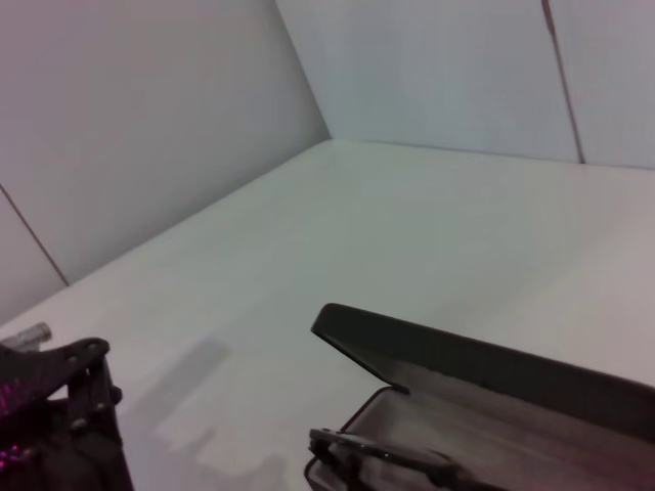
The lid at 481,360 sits 22.5 cm from the camera.
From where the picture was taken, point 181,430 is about 39.0 cm away.
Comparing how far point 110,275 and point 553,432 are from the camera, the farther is point 110,275.
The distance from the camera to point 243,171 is 80.9 cm.
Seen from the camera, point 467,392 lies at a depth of 24.7 cm.
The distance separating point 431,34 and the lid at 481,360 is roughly 40.2 cm.
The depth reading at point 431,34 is 55.3 cm.
